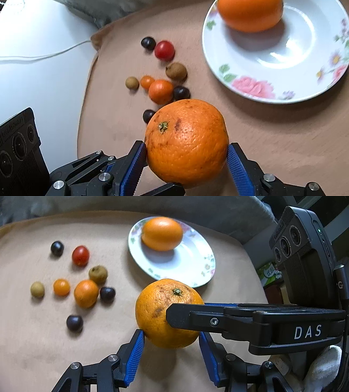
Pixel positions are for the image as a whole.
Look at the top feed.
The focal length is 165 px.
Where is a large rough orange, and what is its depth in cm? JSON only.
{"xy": [186, 141], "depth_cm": 10.5}
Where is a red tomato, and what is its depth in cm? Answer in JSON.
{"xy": [164, 50], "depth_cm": 24.3}
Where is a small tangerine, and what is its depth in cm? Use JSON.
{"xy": [160, 91], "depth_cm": 22.2}
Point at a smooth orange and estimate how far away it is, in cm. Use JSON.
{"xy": [249, 4], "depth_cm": 13.2}
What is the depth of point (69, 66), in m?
0.39
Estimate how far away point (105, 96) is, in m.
0.37
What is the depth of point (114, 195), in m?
0.06
